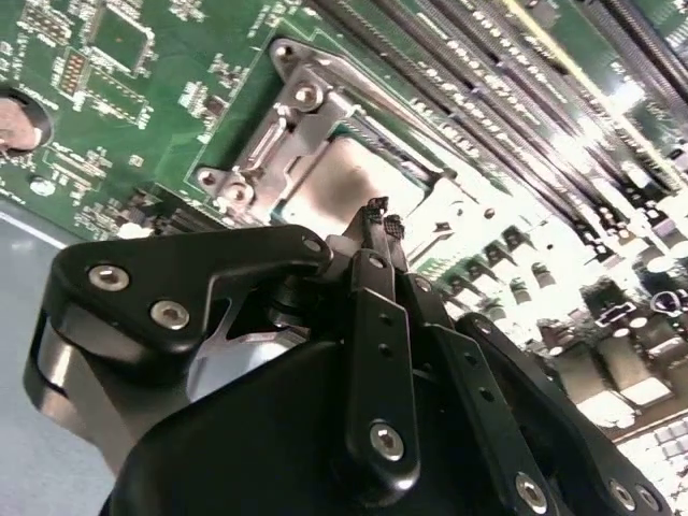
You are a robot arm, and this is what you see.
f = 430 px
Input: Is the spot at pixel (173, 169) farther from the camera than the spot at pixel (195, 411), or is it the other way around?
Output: spot at pixel (173, 169)
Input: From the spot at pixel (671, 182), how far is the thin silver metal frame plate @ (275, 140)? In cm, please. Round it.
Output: 14
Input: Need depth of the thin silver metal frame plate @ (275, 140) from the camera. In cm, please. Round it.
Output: 15
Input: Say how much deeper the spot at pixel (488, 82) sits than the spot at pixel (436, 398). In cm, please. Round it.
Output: 5
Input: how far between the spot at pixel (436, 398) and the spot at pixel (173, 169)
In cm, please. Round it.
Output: 13
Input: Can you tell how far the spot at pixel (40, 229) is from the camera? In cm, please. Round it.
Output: 18
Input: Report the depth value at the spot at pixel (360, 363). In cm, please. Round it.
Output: 8
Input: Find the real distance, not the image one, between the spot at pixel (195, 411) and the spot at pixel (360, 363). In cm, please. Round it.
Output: 3
